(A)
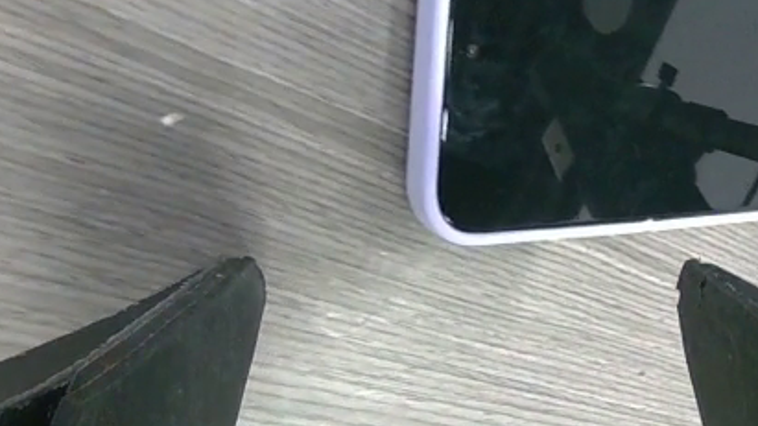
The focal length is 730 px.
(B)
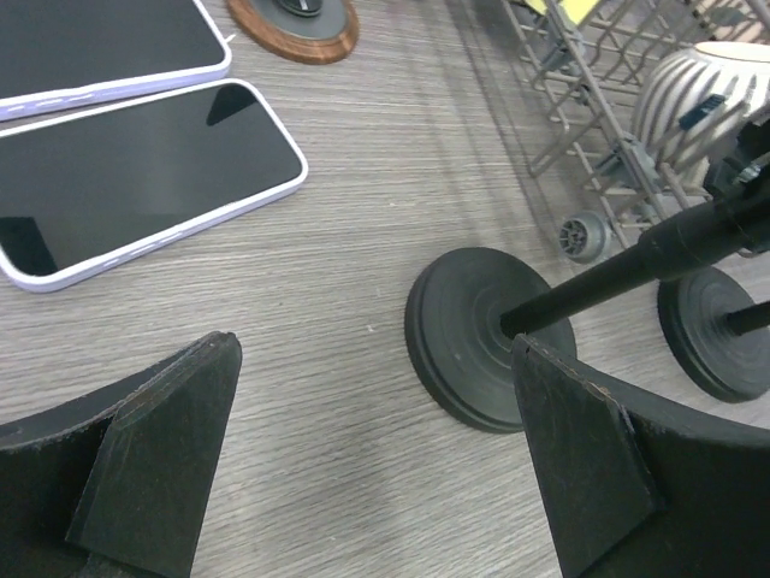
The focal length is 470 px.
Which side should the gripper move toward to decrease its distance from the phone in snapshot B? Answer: left
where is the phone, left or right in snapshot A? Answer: right
